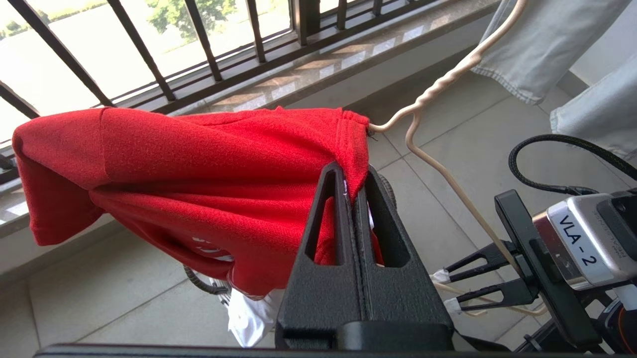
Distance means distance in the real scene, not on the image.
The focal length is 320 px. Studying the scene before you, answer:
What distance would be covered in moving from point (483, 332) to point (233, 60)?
1042 millimetres

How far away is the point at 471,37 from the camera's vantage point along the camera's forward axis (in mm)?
1267

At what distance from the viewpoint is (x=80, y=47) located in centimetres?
66.3

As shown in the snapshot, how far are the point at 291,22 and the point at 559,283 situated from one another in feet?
3.02

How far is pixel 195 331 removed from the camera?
90.9cm

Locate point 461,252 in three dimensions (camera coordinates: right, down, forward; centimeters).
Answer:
(45.2, 21.8, 101.8)

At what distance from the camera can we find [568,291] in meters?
0.25

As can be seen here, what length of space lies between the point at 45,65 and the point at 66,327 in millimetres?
714

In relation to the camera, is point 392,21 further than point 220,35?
Yes

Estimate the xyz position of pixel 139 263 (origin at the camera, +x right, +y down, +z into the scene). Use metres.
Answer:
(-0.551, 0.245, 0.991)

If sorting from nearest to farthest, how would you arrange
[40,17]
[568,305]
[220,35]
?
[568,305], [40,17], [220,35]

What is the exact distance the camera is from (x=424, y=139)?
3.978 ft

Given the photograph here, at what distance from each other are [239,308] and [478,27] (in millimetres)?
1298

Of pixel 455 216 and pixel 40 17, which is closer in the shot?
pixel 40 17

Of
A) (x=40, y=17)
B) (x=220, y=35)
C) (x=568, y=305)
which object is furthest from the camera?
(x=220, y=35)

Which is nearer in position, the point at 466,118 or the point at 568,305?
the point at 568,305

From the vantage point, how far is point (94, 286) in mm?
959

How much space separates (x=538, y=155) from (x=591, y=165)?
0.582 ft

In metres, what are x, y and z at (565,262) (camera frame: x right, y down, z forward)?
(0.152, 0.049, 0.197)

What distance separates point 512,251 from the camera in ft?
0.93

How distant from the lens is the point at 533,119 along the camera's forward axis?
123.4cm

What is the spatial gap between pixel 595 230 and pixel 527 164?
1140mm

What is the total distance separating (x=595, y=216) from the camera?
0.609 ft
